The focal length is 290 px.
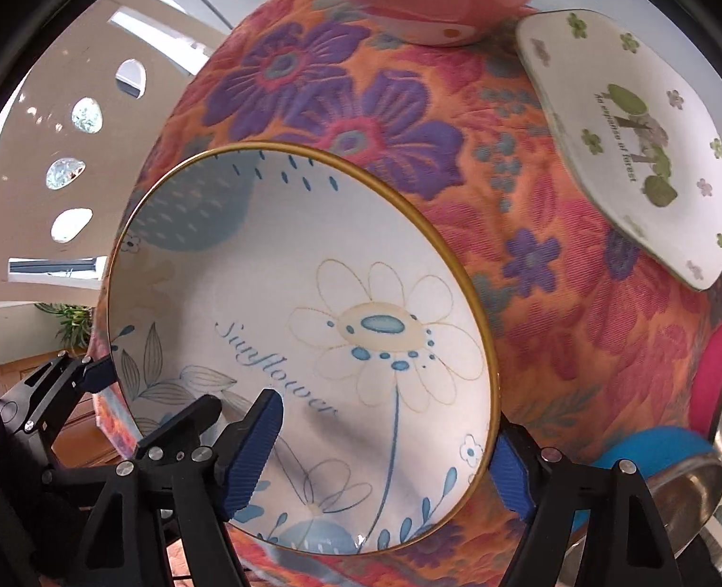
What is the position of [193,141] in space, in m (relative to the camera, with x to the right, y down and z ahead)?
(-0.106, -0.098, 0.146)

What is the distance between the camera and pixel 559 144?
0.323 ft

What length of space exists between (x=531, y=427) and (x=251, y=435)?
0.123 meters

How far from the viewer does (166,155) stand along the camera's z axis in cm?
15.4

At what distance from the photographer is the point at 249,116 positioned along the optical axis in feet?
0.442

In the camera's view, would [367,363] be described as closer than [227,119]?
Yes

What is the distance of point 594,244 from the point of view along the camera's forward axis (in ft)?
0.325

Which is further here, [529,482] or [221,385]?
[221,385]

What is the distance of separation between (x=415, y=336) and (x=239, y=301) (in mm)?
74

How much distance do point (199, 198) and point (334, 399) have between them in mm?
96

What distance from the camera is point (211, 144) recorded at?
14.3 cm

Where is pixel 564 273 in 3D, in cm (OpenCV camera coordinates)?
(8.7, -1.1, 10.4)

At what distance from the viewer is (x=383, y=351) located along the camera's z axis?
0.105 metres

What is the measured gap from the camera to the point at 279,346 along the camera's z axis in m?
0.119

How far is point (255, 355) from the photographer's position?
4.85 inches

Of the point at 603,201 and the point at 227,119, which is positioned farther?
the point at 227,119

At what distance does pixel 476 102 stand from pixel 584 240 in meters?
0.078
